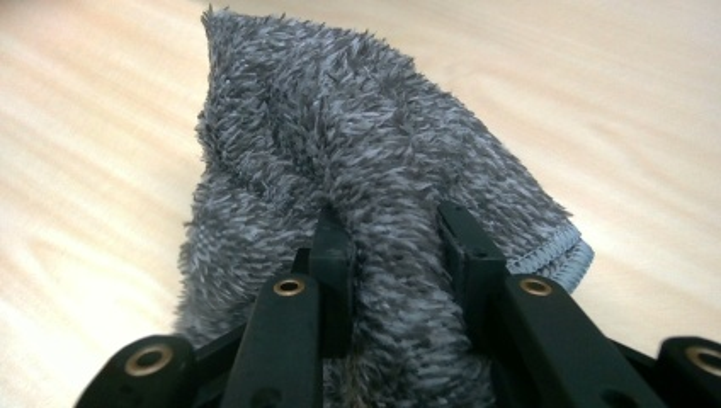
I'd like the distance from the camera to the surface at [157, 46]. 8.5 inches, roughly.
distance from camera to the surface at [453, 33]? Its depth is about 8.9 inches.
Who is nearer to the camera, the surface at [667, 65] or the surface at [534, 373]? The surface at [534, 373] is closest.
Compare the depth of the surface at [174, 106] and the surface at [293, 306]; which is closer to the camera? The surface at [293, 306] is nearer.
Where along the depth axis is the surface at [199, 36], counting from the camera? 8.7 inches, roughly.
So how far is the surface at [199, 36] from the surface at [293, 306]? 8.4 inches
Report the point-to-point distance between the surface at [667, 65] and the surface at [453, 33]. 5.0 inches
